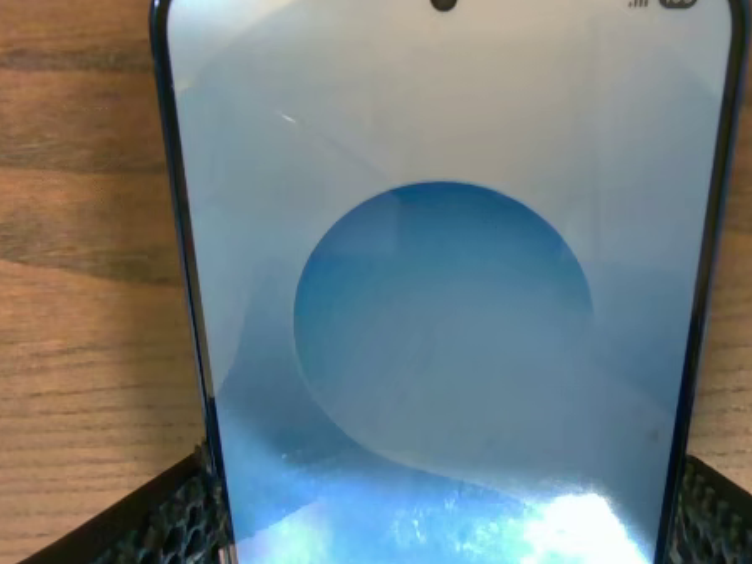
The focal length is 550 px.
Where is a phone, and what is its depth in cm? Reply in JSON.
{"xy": [449, 151], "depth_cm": 7.2}
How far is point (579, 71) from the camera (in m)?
0.069
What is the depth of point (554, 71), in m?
0.069
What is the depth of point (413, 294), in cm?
7.8
